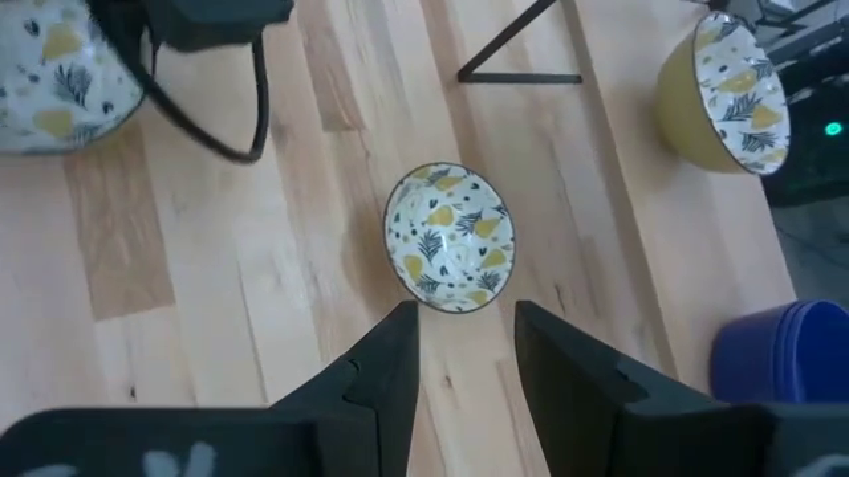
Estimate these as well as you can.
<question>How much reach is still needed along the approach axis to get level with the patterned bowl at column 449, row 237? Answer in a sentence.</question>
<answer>The gripper's remaining advance to be level with the patterned bowl at column 449, row 237 is 0.269 m.</answer>
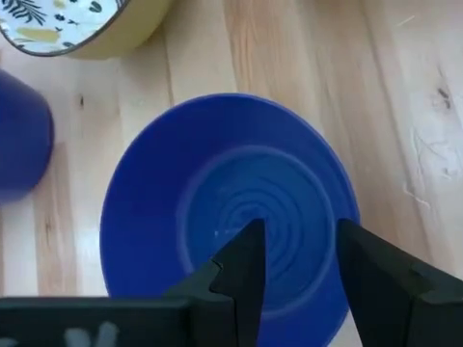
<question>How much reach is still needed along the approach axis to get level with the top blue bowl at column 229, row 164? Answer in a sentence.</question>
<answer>The gripper's remaining advance to be level with the top blue bowl at column 229, row 164 is 0.064 m.</answer>
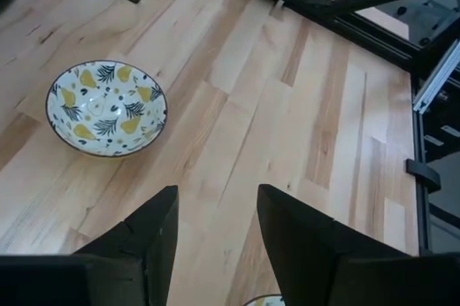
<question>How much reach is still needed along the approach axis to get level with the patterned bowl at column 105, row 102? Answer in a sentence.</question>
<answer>The gripper's remaining advance to be level with the patterned bowl at column 105, row 102 is 0.244 m.</answer>
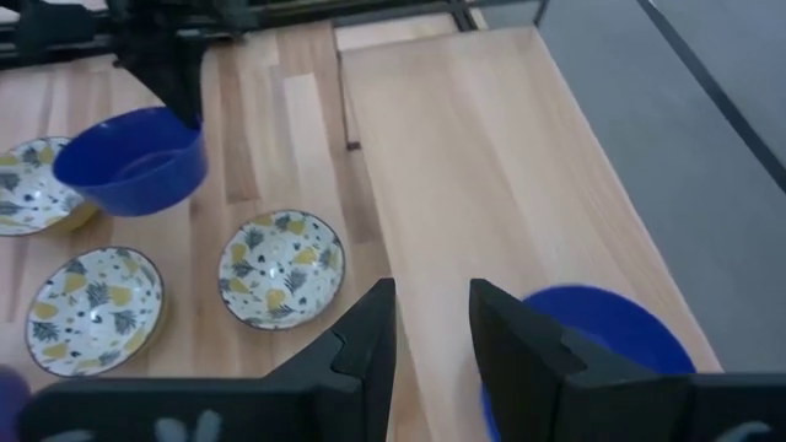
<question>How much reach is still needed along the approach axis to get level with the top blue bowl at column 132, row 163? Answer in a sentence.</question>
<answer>The gripper's remaining advance to be level with the top blue bowl at column 132, row 163 is 0.276 m.</answer>
